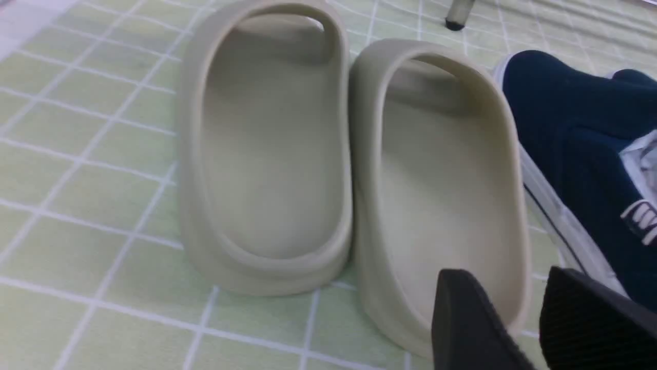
1. Range to the surface at 563,303? No need to be exact.
Depth: 11 centimetres.
2. how far apart the surface at 472,295 and the surface at 451,327
No need to be exact.
Somewhere around 1 centimetre.
3. How far are the surface at 456,345 and the surface at 563,303 from each other? No need to be exact.
Close to 4 centimetres.
